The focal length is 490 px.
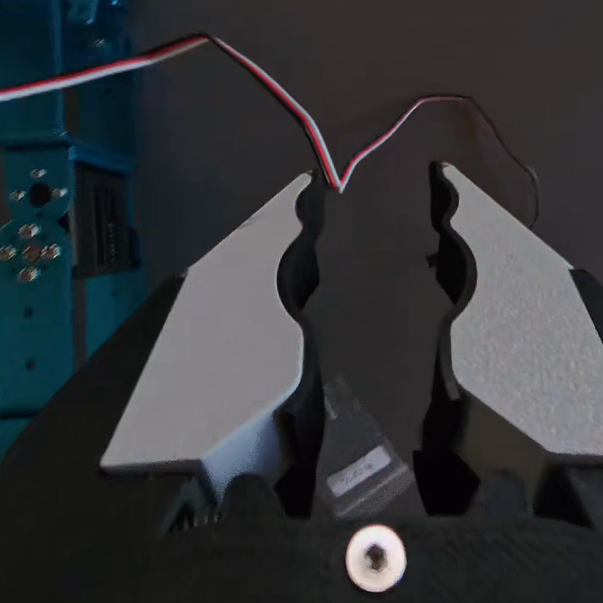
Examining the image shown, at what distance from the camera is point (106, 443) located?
0.246ft

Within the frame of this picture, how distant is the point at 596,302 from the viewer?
8.1cm

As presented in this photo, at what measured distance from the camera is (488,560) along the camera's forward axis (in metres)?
0.053

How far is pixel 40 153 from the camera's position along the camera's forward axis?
17.9cm

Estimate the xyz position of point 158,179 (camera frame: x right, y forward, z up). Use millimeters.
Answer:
(-62, 233, 59)

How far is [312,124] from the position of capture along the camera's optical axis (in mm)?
207

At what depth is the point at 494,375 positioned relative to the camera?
2.87 inches

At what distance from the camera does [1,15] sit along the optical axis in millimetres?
169

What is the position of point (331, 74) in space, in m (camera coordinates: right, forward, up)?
(0.015, 0.203, 0.101)

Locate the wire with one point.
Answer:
(340, 184)

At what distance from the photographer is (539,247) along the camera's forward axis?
93mm
